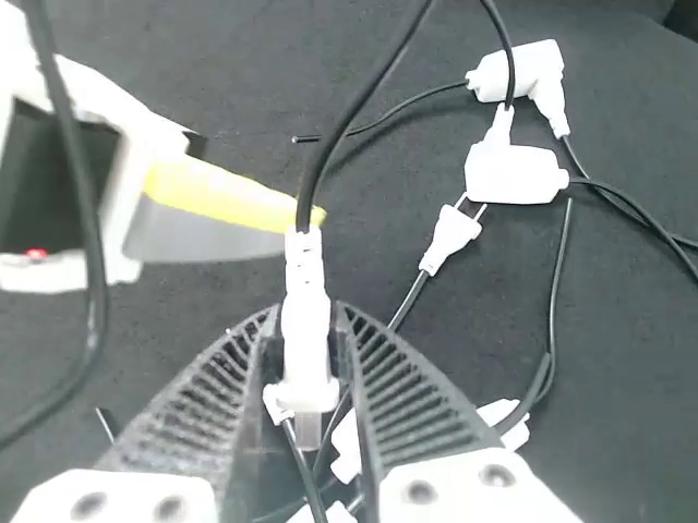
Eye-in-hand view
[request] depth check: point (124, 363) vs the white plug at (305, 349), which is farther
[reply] Point (124, 363) lies farther out.
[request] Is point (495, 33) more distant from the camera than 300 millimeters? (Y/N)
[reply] Y
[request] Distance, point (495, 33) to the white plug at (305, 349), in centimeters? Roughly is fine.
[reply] roughly 32 centimeters
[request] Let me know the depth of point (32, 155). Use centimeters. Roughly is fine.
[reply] Approximately 11 centimeters.
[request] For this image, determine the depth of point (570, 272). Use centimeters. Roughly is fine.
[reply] Estimated at 27 centimeters.
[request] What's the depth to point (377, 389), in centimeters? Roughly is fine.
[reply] It's roughly 10 centimeters from the lens.
